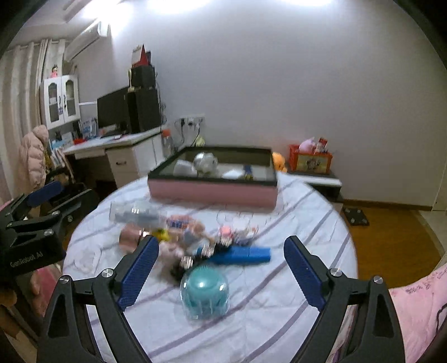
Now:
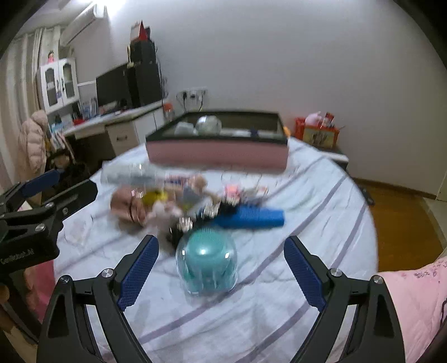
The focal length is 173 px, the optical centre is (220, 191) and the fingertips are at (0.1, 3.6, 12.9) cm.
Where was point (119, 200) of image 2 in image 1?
[127, 238]
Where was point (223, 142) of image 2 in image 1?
[219, 183]
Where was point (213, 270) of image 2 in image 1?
[210, 299]
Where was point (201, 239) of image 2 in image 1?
[199, 274]
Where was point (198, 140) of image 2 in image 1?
[196, 181]
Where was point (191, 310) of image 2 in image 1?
[192, 330]
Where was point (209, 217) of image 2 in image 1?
[206, 257]
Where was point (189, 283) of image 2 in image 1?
[190, 310]
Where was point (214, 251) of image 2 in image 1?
[210, 284]
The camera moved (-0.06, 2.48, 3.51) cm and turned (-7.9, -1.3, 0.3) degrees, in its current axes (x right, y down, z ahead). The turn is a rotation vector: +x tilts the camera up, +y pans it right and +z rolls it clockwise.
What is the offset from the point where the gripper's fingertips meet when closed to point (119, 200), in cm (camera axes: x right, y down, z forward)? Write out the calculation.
Same point in image 1: (127, 238)
Lens distortion: large, but it mostly cancels out here
With the camera's turn undone = (127, 238) rotated by (7.9, 1.3, -0.3) degrees = (135, 213)
Parallax in x = 135 - 119 = 16 px
Pixels from centre = 135 - 220 = -85 px
Depth = (focal length × move right - pixels from centre × move ahead) / parallax = (173 × (-0.06) - (-85) × 3.51) / 16 = (-10.38 - (-298.35)) / 16 = 287.97 / 16 = 18.0 cm
Right of the camera ≈ -12.0 cm
Down from the camera ≈ 1.1 cm
From the fingertips = (right, down, depth) - fingertips = (-12.0, 1.1, 18.0) - (0.1, 3.6, 12.9) = (-12.1, -2.5, 5.1) cm
Between the fingers? no
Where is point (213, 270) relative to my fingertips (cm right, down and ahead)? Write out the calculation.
Same point in image 1: (210, 299)
Lens distortion: too large to triangulate
Estimated depth ≈ 13.0 cm
Right of the camera ≈ -0.6 cm
Down from the camera ≈ 6.4 cm
From the fingertips = (right, down, depth) - fingertips = (-0.6, 6.4, 13.0) - (0.1, 3.6, 12.9) = (-0.7, 2.8, 0.1) cm
Between the fingers? no
